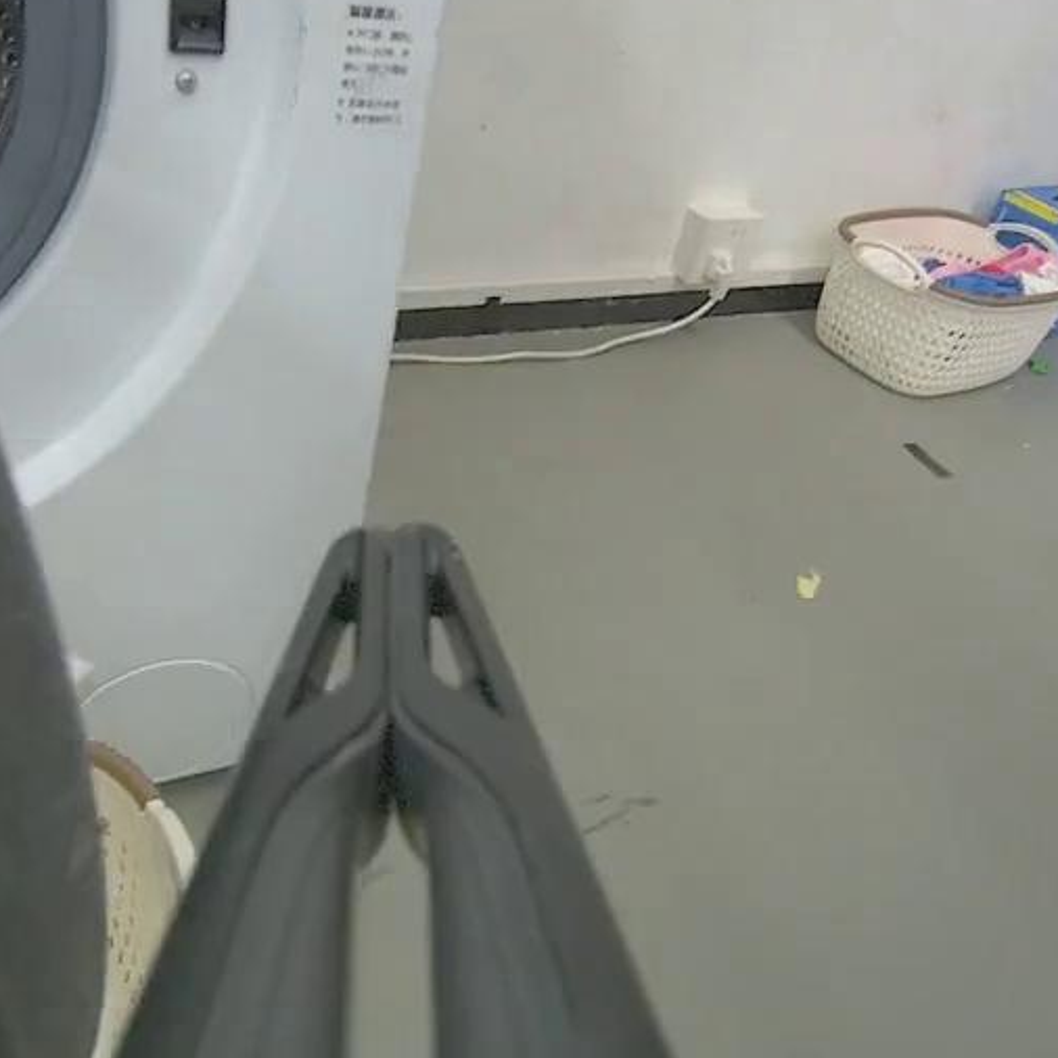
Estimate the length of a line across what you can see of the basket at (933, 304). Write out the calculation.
Actual span ≈ 27.9 cm
Edges: (826, 285), (1053, 325)
Span in pixels = √((1053 − 826)² + (325 − 285)²) = 230 px
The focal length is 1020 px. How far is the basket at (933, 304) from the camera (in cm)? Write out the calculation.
Distance from the camera = focal length × actual span / span in pixels = 1020 × 27.9 / 230 = 123.7 cm
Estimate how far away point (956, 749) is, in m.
0.802
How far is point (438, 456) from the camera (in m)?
1.013
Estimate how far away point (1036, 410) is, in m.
1.256
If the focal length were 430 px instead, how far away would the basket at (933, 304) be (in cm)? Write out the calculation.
Distance from the camera = focal length × actual span / span in pixels = 430 × 27.9 / 230 = 52.2 cm
